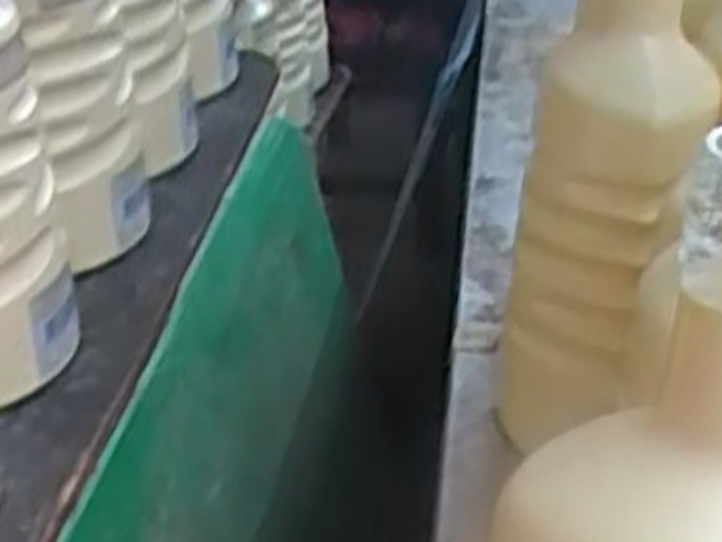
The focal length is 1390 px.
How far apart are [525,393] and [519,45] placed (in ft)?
1.228

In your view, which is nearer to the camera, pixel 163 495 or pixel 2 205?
pixel 2 205

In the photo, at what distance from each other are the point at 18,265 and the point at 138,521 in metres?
0.127

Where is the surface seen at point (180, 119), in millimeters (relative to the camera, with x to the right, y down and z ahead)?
(-101, -85, 769)

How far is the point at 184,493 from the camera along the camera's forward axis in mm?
655

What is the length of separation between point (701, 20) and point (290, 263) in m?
0.330

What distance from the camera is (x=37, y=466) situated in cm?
57.1

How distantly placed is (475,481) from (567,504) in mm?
285

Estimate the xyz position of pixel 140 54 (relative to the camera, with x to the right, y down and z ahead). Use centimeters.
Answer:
(-10.9, -10.8, 68.2)

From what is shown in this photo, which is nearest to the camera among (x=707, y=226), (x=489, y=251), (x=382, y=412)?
(x=707, y=226)

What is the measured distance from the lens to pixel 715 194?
0.287 meters

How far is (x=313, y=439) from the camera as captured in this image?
1.123 m

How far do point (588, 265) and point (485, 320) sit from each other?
6.12 inches

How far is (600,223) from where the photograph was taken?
0.525 metres

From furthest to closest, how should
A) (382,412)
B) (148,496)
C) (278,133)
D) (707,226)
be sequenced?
(382,412)
(278,133)
(148,496)
(707,226)

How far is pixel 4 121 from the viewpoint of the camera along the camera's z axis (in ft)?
1.799

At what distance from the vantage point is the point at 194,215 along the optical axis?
76.0cm

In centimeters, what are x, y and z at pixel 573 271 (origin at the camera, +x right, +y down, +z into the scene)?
(8.2, 0.0, 54.3)

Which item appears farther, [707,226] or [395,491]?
[395,491]

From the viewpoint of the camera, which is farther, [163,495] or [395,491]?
[395,491]

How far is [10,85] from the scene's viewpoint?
1.800ft

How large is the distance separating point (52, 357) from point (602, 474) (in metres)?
0.359

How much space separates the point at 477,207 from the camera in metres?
0.768
